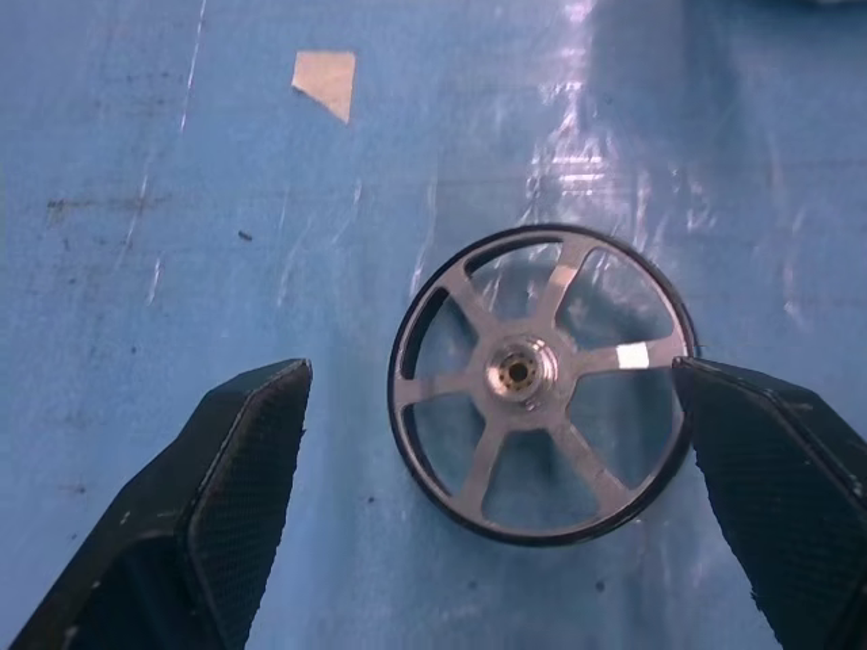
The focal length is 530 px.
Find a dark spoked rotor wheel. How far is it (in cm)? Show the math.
Pixel: (522, 373)
Edge pixels: (529, 545), (550, 225)
Apparent size = sqrt((550 - 529)^2 + (545 - 225)^2) = 321 px
Actual size: about 8.2 cm
Depth = focal length * actual size / apparent size = 530 * 8.2 / 321 = 13.5 cm
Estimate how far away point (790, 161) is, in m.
0.156
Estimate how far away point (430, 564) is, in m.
0.156
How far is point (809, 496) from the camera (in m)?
0.066
